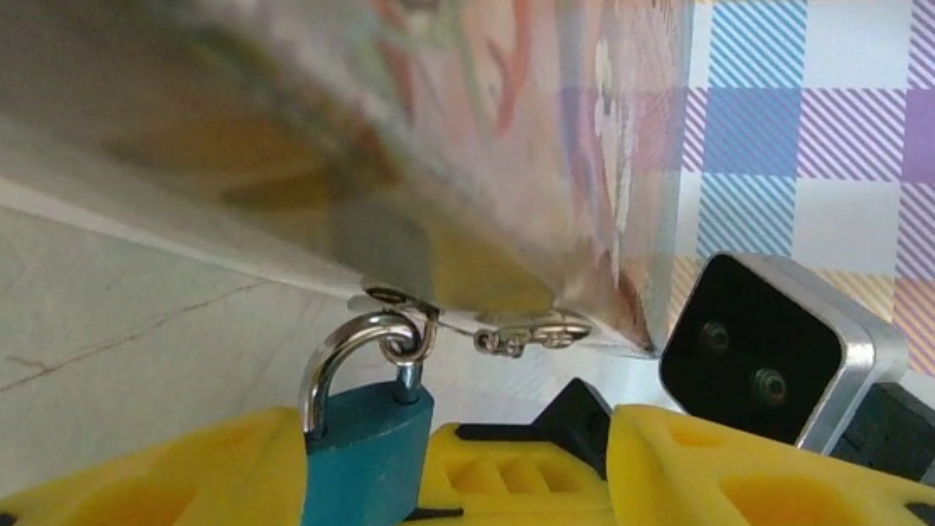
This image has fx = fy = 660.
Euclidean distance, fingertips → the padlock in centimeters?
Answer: 1.6
